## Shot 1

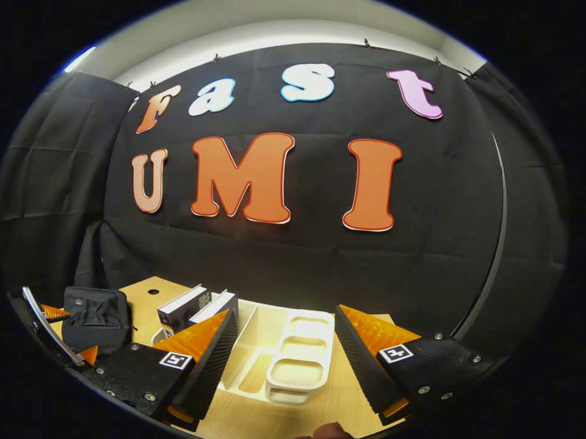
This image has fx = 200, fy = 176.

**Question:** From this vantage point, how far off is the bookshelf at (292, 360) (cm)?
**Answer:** around 26cm

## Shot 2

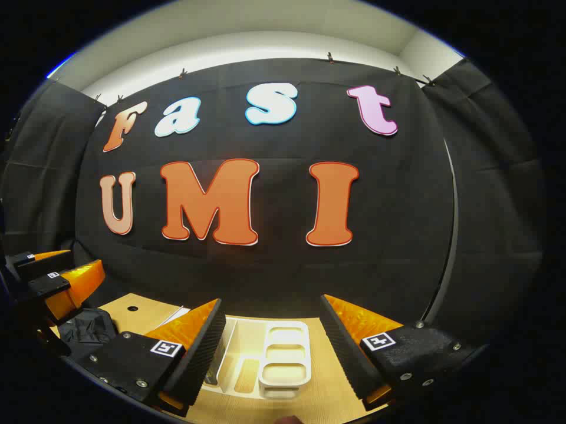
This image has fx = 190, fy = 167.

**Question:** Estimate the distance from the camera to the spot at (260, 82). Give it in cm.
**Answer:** around 55cm

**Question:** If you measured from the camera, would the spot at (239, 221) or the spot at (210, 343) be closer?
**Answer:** the spot at (210, 343)

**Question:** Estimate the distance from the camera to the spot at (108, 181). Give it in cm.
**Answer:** around 59cm

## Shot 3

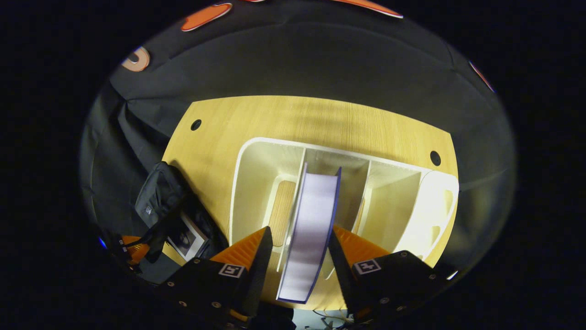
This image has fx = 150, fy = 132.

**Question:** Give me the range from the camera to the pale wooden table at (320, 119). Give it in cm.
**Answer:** around 38cm

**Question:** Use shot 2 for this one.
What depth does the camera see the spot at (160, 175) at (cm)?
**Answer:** around 58cm

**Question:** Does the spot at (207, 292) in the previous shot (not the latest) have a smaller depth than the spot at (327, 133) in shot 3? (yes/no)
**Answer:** no

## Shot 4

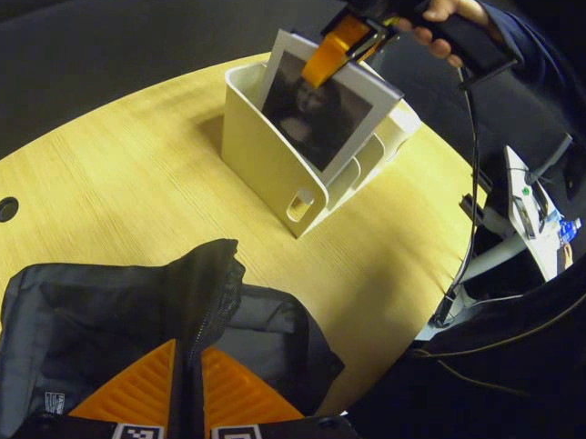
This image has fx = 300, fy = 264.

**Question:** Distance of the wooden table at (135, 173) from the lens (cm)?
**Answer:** around 44cm

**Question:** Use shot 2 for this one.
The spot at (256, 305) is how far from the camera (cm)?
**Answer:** around 65cm

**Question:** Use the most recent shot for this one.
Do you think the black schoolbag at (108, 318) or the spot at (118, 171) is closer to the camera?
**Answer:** the black schoolbag at (108, 318)

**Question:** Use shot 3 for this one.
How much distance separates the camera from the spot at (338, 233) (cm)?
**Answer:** around 12cm

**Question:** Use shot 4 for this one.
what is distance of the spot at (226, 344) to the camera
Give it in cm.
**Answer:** around 34cm

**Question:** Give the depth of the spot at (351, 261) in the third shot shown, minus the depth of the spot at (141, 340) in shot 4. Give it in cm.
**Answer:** -21cm

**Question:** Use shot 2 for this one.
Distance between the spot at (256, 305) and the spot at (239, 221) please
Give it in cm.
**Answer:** around 39cm

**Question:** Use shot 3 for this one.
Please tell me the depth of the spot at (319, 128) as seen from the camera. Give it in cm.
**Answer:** around 37cm

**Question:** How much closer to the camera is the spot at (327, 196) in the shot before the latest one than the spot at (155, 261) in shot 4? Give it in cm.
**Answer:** 24cm

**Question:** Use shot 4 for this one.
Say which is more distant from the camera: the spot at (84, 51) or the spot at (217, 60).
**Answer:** the spot at (217, 60)

